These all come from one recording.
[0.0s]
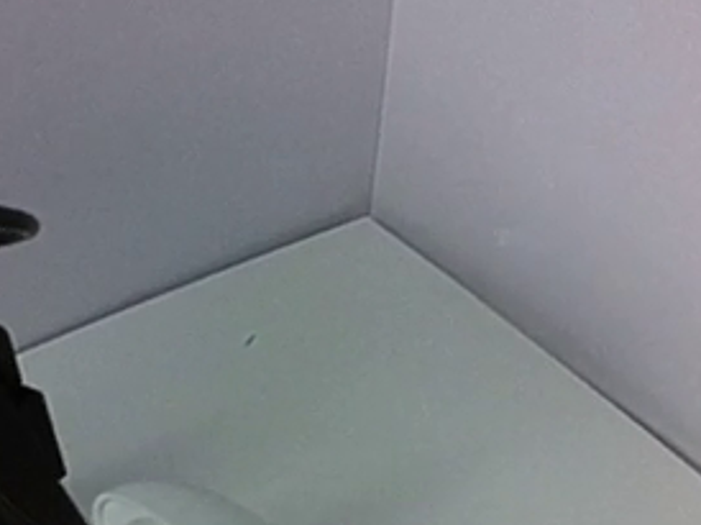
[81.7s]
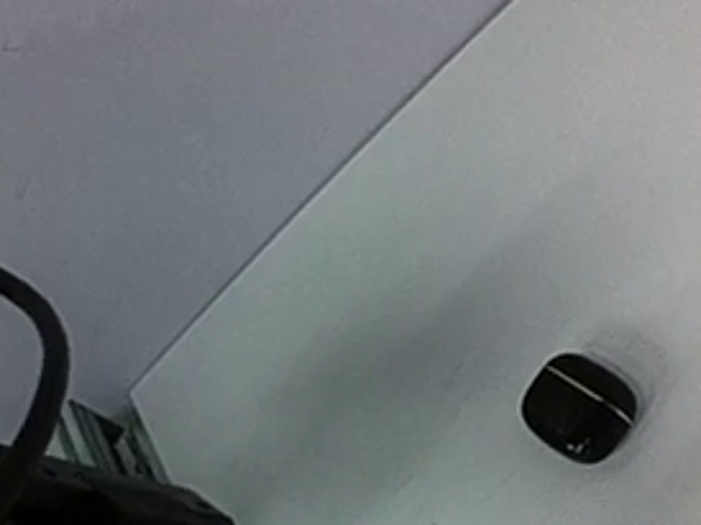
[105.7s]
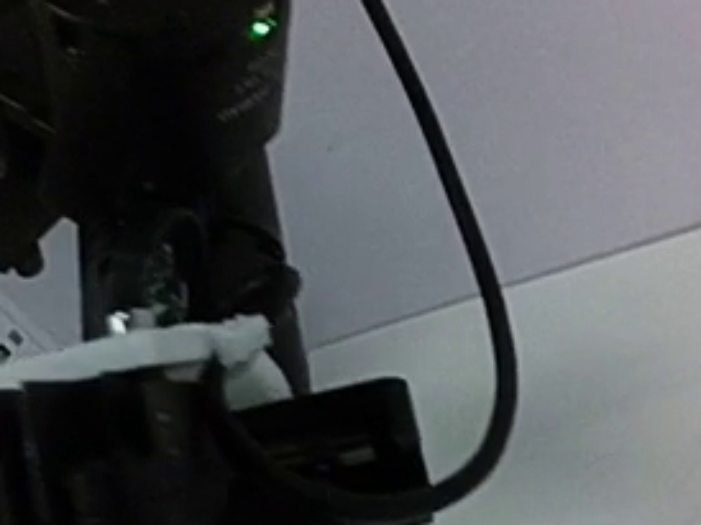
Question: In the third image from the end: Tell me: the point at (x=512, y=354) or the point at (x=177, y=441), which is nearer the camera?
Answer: The closer one is the point at (x=177, y=441).

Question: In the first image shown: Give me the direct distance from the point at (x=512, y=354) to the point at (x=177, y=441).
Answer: Estimated: 11.1 in.

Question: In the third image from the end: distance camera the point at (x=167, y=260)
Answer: Depth: 28.7 in.

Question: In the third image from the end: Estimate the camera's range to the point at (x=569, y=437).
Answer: It's about 25.2 in away.

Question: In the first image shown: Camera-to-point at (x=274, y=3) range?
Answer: Roughly 26.4 in.

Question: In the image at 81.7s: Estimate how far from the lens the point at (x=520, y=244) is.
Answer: Depth: 19.1 in.

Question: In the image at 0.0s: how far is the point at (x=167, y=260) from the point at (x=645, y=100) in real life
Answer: It comes to 15.8 in.

